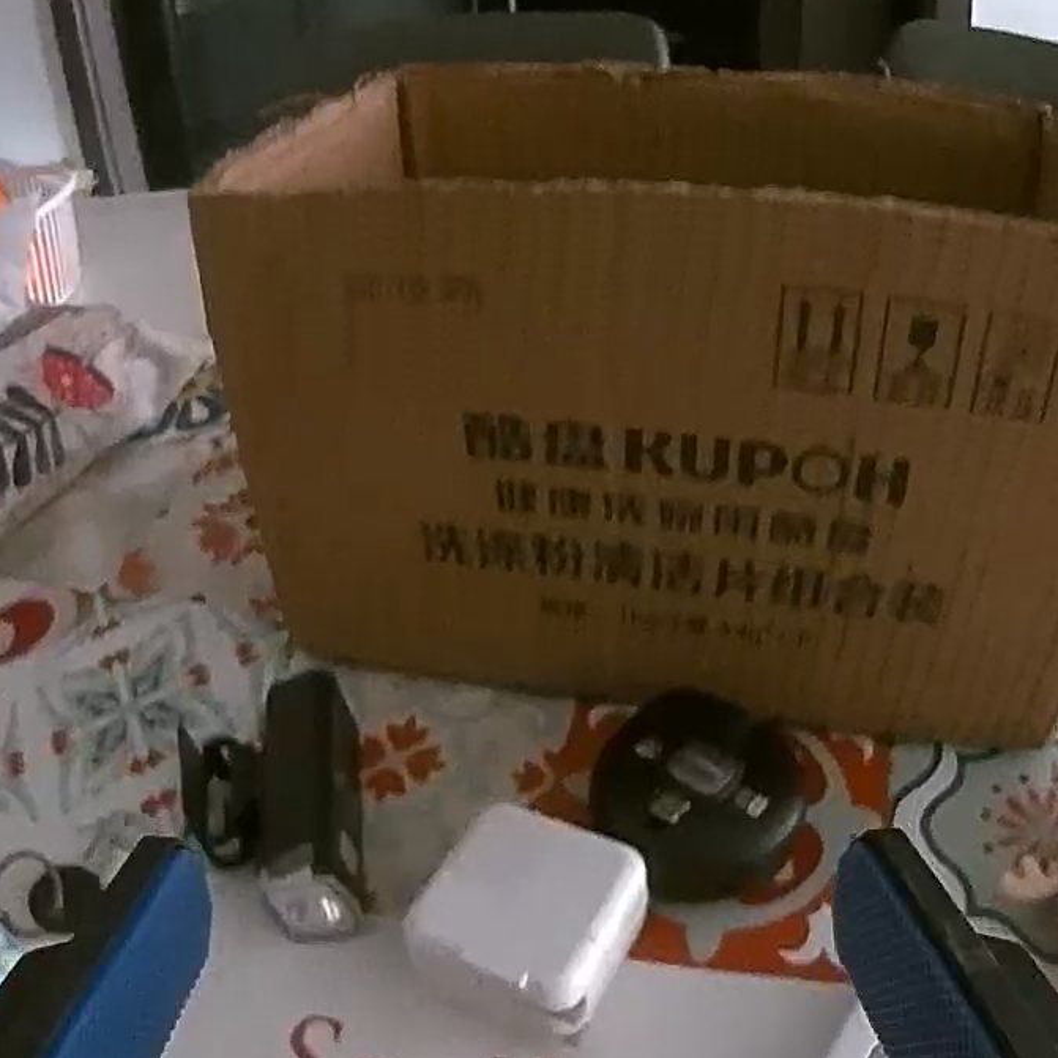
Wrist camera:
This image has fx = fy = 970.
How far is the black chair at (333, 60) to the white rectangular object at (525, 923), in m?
0.768
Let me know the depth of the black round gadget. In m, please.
0.224
